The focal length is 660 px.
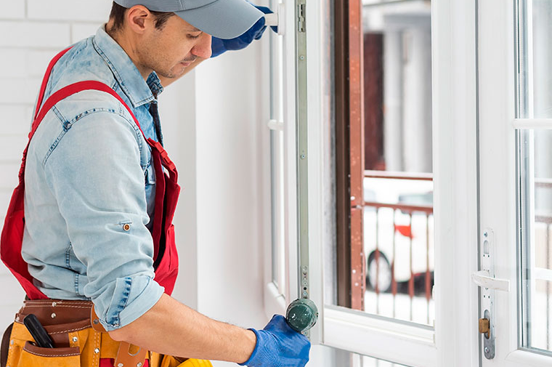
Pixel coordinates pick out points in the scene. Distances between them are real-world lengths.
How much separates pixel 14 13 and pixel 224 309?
121 centimetres

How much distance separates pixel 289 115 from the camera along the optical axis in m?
1.47

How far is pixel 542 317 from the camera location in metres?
1.35

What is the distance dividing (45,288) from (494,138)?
0.98m

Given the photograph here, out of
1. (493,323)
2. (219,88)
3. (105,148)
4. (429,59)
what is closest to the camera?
(105,148)

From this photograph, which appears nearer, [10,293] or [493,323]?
[493,323]

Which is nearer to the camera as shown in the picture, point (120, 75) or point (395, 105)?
point (120, 75)

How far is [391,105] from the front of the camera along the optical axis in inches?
287

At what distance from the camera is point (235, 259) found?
2.08m

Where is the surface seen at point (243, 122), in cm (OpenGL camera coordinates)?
(-10, 19, -208)

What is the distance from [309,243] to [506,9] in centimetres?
65

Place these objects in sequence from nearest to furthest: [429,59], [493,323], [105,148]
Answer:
[105,148], [493,323], [429,59]

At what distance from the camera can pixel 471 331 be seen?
142 centimetres

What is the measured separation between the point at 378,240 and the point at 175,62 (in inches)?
147

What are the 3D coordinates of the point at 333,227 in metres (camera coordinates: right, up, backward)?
(0.18, -0.14, -2.07)

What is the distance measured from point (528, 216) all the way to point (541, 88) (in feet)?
0.88

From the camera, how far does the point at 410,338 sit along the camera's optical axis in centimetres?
157

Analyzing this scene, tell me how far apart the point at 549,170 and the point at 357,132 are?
0.82 metres

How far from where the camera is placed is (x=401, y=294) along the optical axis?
530 cm

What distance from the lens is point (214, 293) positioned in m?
2.04

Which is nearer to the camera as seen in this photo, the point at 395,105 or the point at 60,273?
the point at 60,273

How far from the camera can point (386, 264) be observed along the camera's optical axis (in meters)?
5.12

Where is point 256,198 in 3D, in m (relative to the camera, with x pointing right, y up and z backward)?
(-0.06, -0.05, -2.12)
